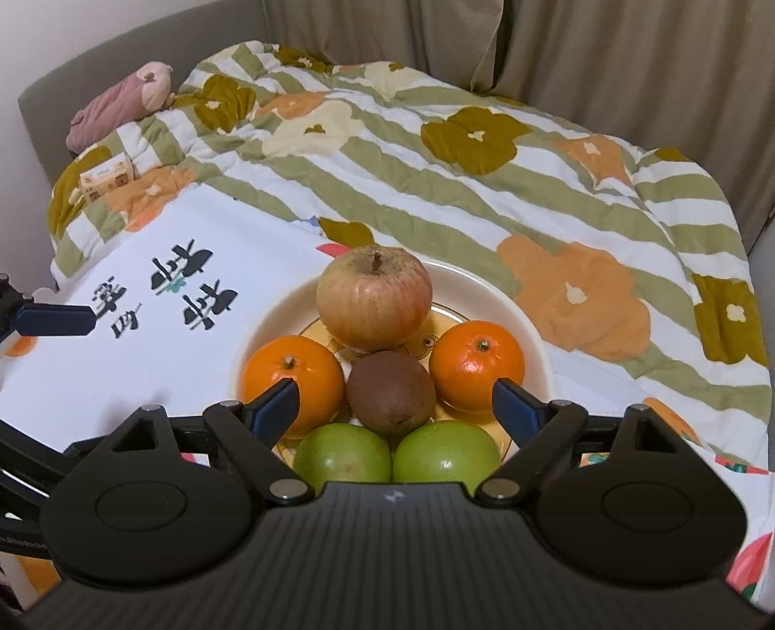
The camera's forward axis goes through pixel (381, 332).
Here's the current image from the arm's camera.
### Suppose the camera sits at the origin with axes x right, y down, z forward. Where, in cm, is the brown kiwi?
[-0.1, 4.8, 18.0]

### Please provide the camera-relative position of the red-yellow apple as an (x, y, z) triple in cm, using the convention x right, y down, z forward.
[-1.0, 0.0, 20.6]

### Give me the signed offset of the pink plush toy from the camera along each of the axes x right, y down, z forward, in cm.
[-81.2, -58.7, 73.3]

